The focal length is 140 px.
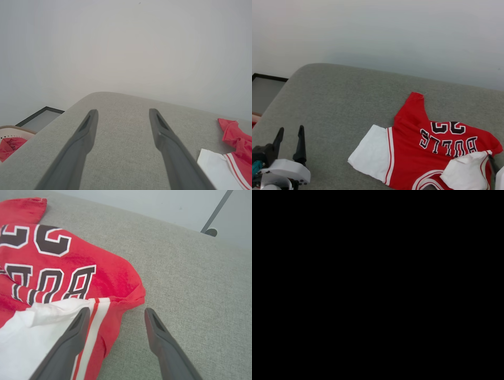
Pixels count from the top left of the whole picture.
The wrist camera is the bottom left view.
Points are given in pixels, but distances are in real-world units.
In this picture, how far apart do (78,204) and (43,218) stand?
0.309ft

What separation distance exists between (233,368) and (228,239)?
23.32 inches

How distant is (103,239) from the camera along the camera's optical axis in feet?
0.812

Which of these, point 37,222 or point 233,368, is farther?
point 37,222

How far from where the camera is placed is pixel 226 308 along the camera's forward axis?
20.6 cm

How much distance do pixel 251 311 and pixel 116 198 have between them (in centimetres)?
51.2

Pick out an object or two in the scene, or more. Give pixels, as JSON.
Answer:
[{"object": "folded-over sleeve", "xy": [18, 332]}]

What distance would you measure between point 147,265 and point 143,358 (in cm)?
13.7

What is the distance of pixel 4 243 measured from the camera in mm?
148

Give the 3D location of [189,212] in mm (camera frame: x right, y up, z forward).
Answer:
(212, 240, 502)

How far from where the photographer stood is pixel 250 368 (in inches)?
6.45

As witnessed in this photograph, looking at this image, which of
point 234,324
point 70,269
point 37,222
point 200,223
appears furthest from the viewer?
point 200,223

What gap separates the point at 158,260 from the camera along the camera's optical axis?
0.782ft

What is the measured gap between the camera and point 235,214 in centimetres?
52.9

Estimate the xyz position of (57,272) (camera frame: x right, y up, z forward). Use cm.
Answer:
(-7.9, 1.5, 15.7)

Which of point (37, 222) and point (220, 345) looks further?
point (37, 222)

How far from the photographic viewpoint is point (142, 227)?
11.54 inches

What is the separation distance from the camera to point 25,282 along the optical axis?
5.91 inches
